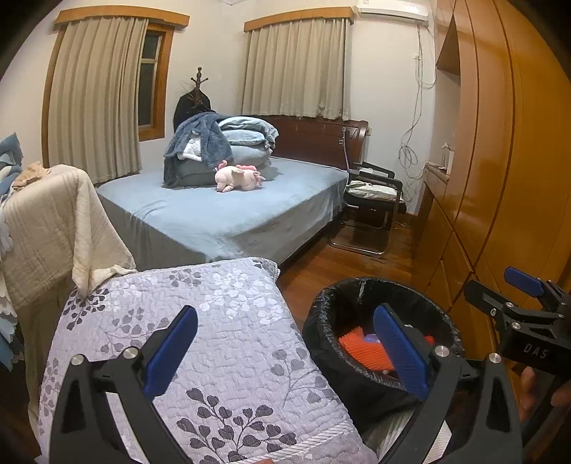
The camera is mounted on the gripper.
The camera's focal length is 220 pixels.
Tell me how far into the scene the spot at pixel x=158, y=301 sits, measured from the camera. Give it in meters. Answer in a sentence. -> The estimated depth of the spot at pixel x=158, y=301 from the camera is 0.427 meters.
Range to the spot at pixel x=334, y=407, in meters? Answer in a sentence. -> The distance between the lens and the spot at pixel x=334, y=407 is 0.263 meters.
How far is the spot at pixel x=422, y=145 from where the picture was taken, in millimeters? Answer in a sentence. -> From the lens, the spot at pixel x=422, y=145 is about 1846 millimeters away.
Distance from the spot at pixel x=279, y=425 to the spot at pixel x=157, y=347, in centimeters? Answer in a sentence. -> From the spot at pixel x=157, y=347 to the spot at pixel x=279, y=425 it is 27.8 centimeters.
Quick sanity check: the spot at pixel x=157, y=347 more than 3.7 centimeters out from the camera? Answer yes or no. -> Yes
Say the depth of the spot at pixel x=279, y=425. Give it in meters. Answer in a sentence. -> The range from the camera to the spot at pixel x=279, y=425 is 0.236 meters.
